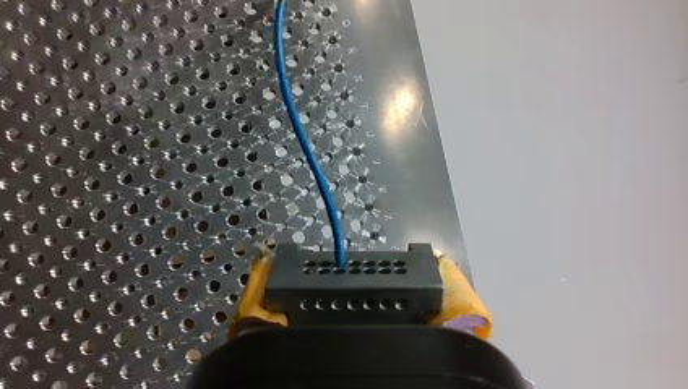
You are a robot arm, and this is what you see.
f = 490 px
| point x=476, y=154 camera depth | 35.4 centimeters |
| camera depth of point x=103, y=174 | 31.1 centimeters |
| dist point x=546, y=47 to point x=211, y=60 | 24.7 centimeters |
| point x=546, y=47/point x=54, y=329 farther from lens | Point x=546, y=47 |
| estimated depth of point x=12, y=161 | 30.5 centimeters |
| direct distance point x=54, y=329–point x=12, y=161 | 10.8 centimeters |
| point x=211, y=60 camera range | 32.8 centimeters |
| lens-to-point x=591, y=336 distance | 36.2 centimeters |
